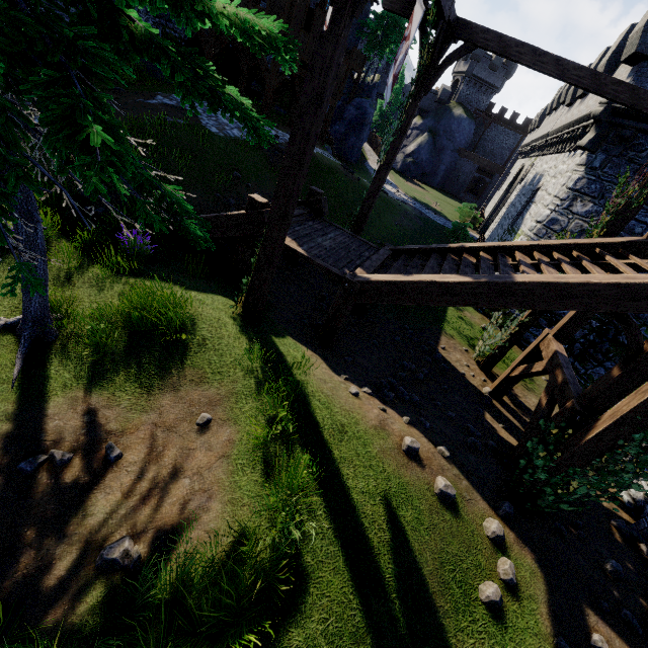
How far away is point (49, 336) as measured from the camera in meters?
5.20

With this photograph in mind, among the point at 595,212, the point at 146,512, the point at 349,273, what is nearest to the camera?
the point at 146,512

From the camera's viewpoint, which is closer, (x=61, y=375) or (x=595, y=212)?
(x=61, y=375)

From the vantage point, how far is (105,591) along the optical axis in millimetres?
3156

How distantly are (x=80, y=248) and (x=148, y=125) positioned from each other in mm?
6375

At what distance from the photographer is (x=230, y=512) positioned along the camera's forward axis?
155 inches

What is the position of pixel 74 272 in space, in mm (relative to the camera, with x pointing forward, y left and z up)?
(6320, 4869, 997)

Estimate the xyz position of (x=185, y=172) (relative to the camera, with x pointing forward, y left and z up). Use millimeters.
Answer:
(9961, 4249, 4654)

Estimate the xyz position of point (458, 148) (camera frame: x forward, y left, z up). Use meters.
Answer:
(46.72, -19.34, 25.33)

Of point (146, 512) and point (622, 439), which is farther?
point (622, 439)

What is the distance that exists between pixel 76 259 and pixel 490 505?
8.97 meters

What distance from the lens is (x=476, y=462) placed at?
241 inches

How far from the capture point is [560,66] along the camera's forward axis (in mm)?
7449

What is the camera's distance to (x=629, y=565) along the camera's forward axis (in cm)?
582

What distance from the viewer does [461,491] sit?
528 centimetres

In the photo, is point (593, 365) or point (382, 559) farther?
point (593, 365)

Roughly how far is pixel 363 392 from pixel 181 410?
3215 millimetres

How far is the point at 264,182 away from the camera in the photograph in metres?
12.8

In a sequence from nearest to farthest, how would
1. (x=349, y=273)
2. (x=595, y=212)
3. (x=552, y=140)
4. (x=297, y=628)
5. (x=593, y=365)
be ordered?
(x=297, y=628) < (x=349, y=273) < (x=595, y=212) < (x=593, y=365) < (x=552, y=140)

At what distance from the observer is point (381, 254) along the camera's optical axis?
8625mm

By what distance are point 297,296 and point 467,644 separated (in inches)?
302

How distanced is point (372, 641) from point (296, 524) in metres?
1.35

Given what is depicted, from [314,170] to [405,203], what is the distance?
15659mm
